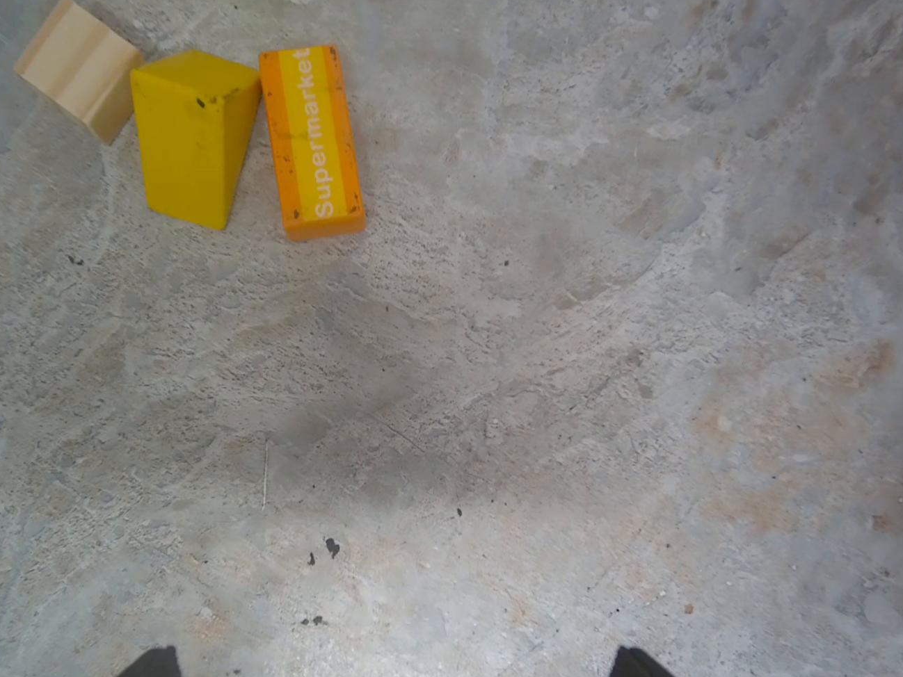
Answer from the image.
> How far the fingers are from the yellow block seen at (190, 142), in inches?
About 6.3 inches straight-line.
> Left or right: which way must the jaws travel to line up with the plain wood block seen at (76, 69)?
I'd say left.
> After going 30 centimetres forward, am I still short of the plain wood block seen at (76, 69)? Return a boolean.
False
